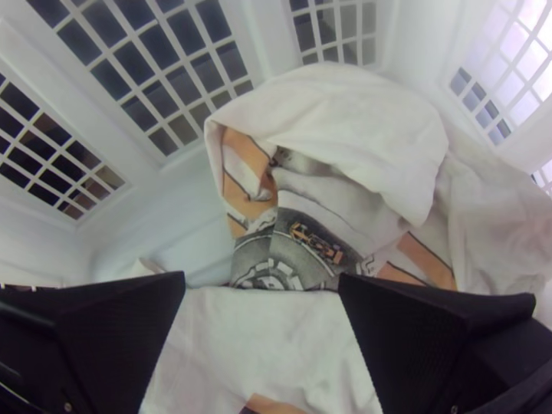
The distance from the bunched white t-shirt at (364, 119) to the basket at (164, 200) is 19 cm.
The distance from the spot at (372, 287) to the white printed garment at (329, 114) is 15 cm.
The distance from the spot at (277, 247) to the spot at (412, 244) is 10 cm.
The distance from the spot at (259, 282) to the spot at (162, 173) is 14 cm.
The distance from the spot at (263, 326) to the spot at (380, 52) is 27 cm.
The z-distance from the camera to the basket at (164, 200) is 24 cm.
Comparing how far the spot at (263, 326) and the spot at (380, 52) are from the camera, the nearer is the spot at (263, 326).
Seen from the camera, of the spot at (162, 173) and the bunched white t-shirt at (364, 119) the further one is the spot at (162, 173).
